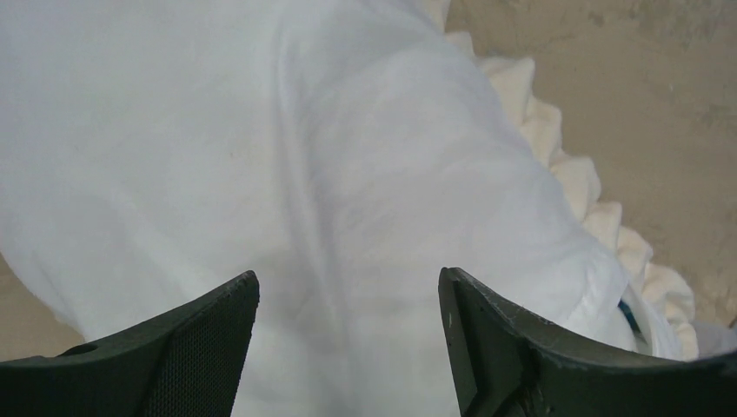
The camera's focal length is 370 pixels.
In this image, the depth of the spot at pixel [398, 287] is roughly 19.5 cm.
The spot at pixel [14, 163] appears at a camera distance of 20.2 cm.
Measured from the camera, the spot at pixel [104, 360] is 6.1 cm away.
